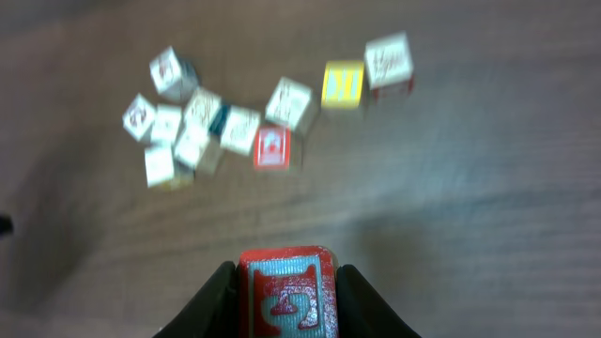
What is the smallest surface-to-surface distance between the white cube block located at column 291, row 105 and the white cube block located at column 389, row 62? About 1.7 inches
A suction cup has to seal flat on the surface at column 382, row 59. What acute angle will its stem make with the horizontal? About 89 degrees
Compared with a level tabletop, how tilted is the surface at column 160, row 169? About 1 degree
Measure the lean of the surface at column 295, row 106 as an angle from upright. About 88 degrees
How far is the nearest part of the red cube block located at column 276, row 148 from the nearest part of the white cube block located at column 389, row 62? About 2.6 inches
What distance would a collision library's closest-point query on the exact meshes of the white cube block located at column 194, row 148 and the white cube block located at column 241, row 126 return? About 0.4 inches
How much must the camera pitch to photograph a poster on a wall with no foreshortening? About 69 degrees
